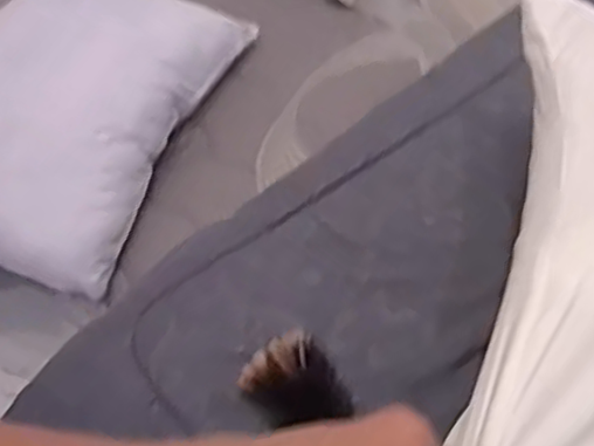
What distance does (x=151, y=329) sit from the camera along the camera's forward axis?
891mm

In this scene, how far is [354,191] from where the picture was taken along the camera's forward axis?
37.83 inches

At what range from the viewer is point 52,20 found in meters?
1.405

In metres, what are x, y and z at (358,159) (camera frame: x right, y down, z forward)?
(0.084, -0.082, 0.989)

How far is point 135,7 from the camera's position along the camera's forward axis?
1.432 m

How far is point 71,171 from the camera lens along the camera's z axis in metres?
1.287

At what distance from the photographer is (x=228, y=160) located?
1.375m

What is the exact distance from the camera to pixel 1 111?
4.311 feet

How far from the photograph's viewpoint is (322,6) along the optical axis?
154.6cm

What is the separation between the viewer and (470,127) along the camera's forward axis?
98.6 centimetres

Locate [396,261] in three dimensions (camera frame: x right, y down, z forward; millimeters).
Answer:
(123, 45, 906)

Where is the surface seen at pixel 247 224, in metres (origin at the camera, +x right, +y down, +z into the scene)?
(-0.054, 0.000, 0.959)
